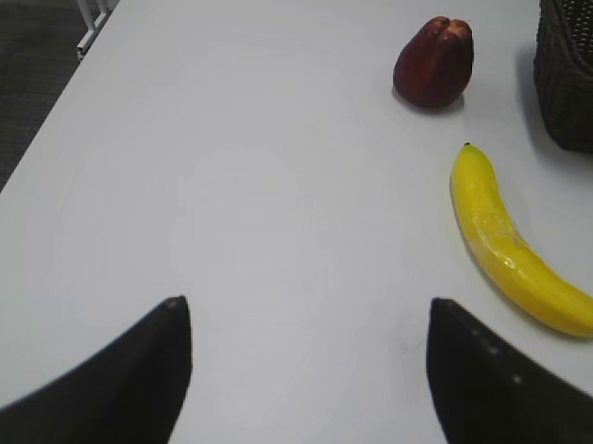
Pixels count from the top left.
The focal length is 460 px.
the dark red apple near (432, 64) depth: 44 cm.
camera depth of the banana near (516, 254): 37 cm.
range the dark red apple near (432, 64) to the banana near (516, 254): 20 cm.
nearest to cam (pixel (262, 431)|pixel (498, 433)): Pixel (498, 433).
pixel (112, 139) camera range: 47 cm.
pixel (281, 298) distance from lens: 38 cm.
